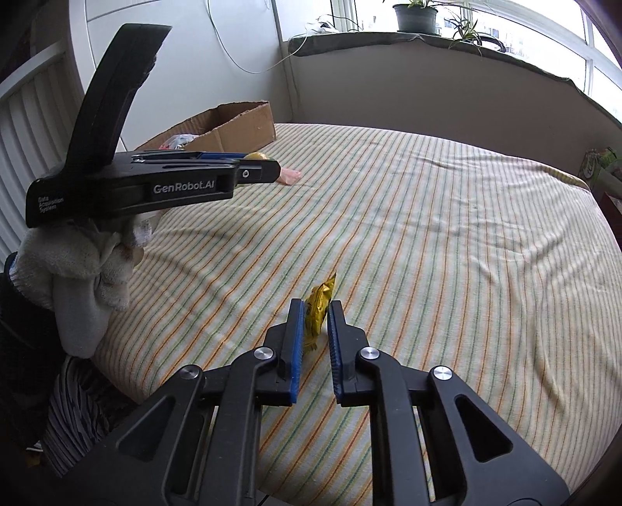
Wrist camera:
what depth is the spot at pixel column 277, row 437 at Depth: 9.3cm.
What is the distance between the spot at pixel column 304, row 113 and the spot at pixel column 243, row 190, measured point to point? Straight line: 69.9cm.
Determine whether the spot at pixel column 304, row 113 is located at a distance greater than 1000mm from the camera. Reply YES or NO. NO
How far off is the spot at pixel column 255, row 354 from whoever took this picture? About 7.6cm from the camera.
